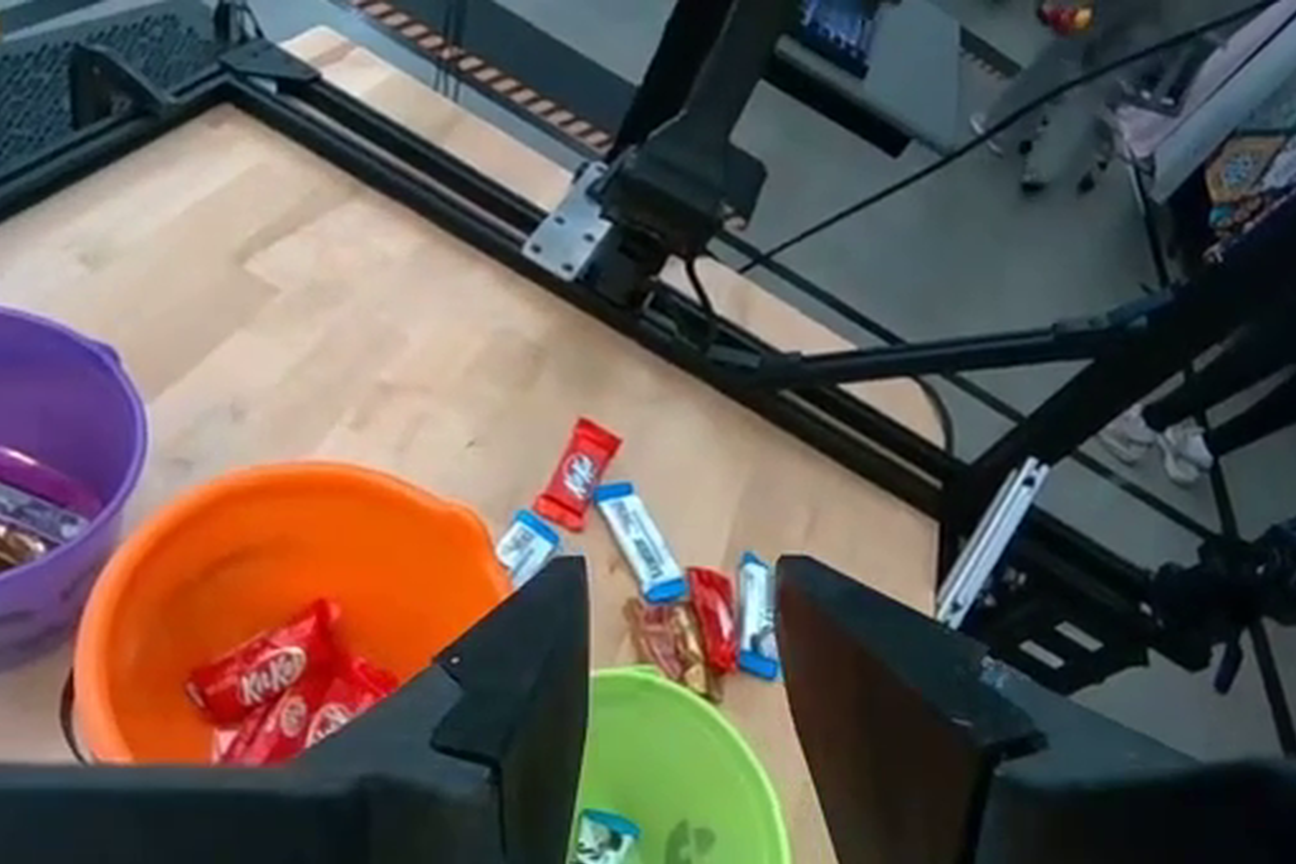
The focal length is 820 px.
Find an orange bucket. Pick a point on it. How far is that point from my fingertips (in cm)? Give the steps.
Where the fingertips would meet: at (681, 605), depth ≈ 11.0 cm
Orange bucket: at (274, 620), depth ≈ 41.6 cm
Forward = object depth − fingertip depth = 41.6 − 11.0 = 30.6 cm
Right of the fingertips ≈ -17.9 cm
Down from the fingertips ≈ 6.1 cm
Distance = √(forward² + right² + down²) = √(30.6² + (-17.9)² + 6.1²) = 36.0 cm
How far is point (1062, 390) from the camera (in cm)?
63.8
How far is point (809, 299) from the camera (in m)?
2.50
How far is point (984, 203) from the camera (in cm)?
340.2
